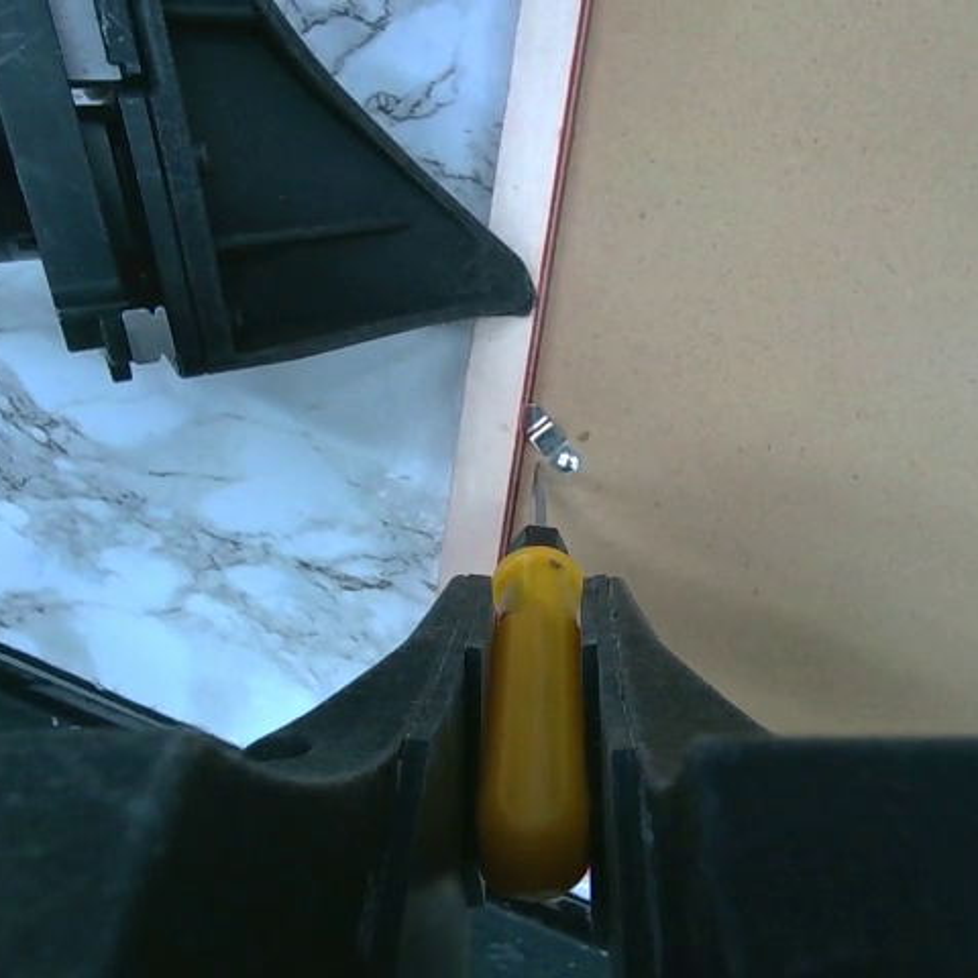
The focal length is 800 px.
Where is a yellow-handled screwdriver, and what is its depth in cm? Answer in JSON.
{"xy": [534, 793], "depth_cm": 4.1}
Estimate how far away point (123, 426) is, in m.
0.247
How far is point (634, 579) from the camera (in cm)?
22.7
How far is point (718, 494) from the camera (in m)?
0.219
